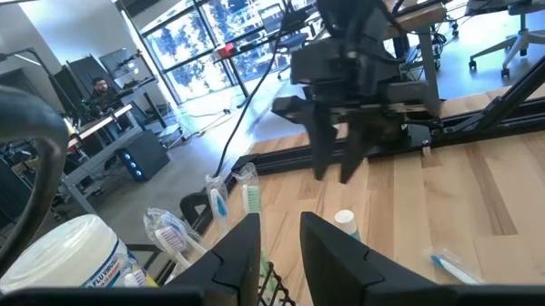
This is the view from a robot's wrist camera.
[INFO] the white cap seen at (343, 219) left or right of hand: right
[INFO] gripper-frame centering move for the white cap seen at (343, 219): right: 8.9 cm, down: 11.6 cm
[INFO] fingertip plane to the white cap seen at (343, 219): 19.9 cm
